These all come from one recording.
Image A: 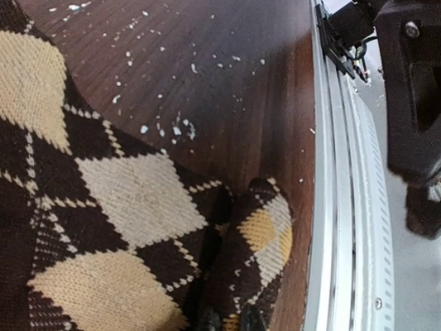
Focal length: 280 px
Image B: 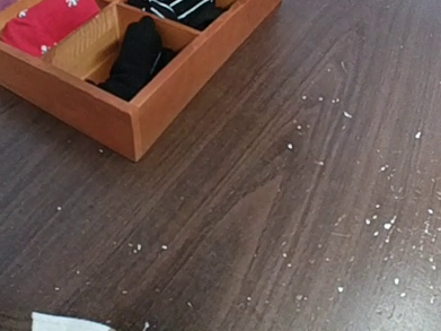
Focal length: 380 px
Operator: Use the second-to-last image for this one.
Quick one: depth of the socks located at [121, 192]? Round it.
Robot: Approx. 9 centimeters.
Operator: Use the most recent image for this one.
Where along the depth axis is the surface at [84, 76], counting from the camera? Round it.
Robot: Approx. 28 centimeters.
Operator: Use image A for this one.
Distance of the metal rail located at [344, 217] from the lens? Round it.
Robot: Approx. 20 centimeters.
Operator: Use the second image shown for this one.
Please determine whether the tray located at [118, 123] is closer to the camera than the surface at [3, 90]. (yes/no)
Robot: Yes.
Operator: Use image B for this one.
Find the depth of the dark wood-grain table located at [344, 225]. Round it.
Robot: Approx. 24 centimeters.
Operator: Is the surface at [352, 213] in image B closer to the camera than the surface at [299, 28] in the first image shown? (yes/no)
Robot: Yes.
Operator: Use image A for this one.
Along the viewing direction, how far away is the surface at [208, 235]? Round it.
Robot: Approx. 10 centimeters.
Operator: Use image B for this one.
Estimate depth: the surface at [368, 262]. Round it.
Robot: Approx. 23 centimeters.
